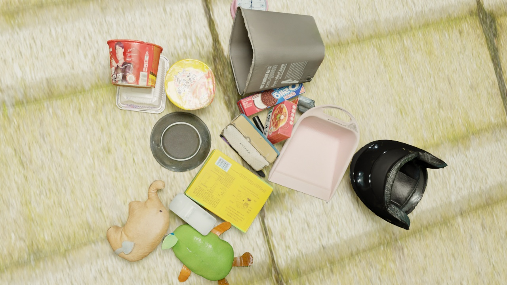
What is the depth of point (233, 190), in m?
1.021
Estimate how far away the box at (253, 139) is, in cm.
106.6
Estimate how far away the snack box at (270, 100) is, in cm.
111.2
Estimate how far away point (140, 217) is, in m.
0.953
